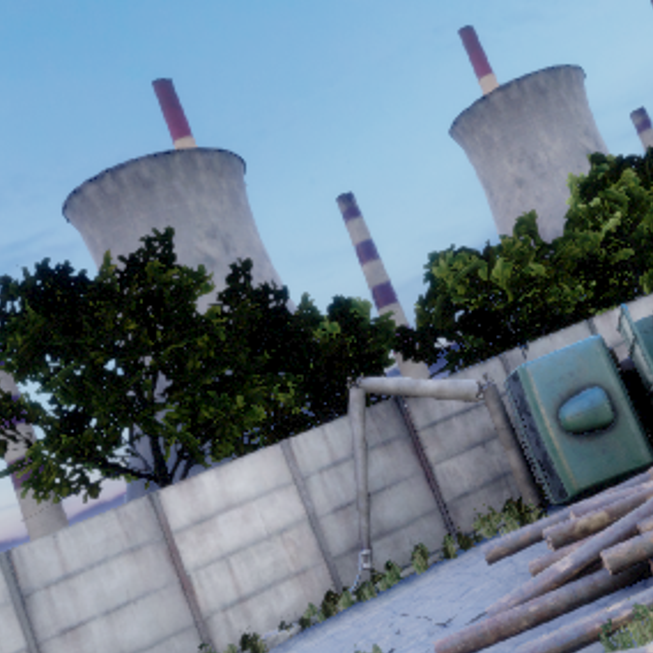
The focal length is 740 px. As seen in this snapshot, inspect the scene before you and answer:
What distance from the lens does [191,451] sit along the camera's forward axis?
18704 mm

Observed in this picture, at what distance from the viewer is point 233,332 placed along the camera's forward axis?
2052 cm

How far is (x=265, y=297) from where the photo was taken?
2058cm

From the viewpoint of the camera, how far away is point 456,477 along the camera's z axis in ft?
57.3

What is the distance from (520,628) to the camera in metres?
9.65

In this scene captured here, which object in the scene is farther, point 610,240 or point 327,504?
point 610,240

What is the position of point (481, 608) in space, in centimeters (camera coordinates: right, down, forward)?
(249, 441, 1131)

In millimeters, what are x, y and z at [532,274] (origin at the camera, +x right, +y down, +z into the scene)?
(6194, -1533, 21120)

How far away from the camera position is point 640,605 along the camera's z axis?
763 cm

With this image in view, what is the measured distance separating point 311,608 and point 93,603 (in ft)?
14.2

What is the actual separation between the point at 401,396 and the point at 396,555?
3653mm

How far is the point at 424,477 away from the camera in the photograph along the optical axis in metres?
17.4

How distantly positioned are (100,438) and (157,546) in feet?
19.5

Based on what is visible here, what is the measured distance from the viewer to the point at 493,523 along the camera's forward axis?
53.3 feet

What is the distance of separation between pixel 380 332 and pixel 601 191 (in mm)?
8413

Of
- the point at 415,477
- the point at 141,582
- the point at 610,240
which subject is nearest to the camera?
the point at 141,582

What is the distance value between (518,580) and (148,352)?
31.4ft

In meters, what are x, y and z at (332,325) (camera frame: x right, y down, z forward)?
(0.36, -0.04, 23.94)

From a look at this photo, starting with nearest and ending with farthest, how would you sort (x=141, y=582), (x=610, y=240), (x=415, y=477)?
(x=141, y=582) < (x=415, y=477) < (x=610, y=240)

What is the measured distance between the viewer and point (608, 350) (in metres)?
14.2

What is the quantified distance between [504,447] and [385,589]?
13.3ft

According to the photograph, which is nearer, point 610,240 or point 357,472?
point 357,472
